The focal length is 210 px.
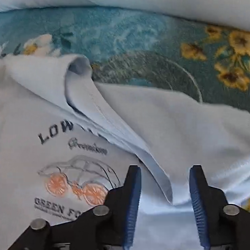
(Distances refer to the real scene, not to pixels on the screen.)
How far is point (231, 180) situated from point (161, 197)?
0.058m

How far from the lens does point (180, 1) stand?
225 mm

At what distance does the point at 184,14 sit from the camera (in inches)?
9.24

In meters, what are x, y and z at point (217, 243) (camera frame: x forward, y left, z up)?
(0.062, -0.032, -0.044)

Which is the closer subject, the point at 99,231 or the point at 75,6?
the point at 99,231

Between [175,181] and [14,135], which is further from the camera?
[14,135]

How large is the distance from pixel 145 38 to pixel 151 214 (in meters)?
0.202

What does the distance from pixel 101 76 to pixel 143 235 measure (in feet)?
0.577

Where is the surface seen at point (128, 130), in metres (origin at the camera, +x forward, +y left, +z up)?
(0.176, -0.003, -0.004)

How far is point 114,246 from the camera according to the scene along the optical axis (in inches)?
2.69

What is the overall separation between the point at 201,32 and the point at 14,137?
263mm

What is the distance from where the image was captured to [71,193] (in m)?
0.188

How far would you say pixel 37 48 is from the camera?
0.299 metres

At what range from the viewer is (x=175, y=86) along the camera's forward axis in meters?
0.212

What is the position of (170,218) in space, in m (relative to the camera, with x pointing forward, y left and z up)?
(0.164, -0.037, -0.081)

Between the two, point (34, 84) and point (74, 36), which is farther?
point (74, 36)

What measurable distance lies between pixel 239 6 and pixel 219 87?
111 mm

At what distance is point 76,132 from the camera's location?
207 mm

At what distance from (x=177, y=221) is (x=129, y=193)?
9.3cm

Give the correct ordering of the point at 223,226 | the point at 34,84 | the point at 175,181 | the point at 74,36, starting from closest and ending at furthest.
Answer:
the point at 223,226, the point at 175,181, the point at 34,84, the point at 74,36

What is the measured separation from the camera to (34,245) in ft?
0.209

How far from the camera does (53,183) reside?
0.640 feet

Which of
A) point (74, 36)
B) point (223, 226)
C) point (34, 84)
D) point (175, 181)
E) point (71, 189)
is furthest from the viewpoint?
point (74, 36)
